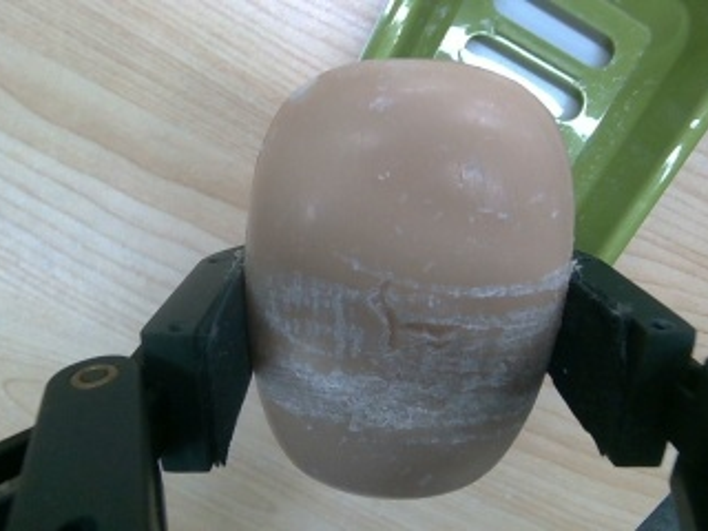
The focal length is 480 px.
> What's the z-distance of the point at column 375, row 383 from the camera, in cm?
7.8
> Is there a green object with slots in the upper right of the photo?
Yes, there is.
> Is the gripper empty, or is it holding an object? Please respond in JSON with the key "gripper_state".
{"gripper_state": "holding an object"}
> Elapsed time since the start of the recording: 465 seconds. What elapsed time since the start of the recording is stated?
465 seconds
> Less than 8.7 cm between the lens and the green slotted soap dish seen at column 609, row 100? (Y/N)
N
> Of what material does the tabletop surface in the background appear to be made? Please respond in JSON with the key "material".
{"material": "wood"}
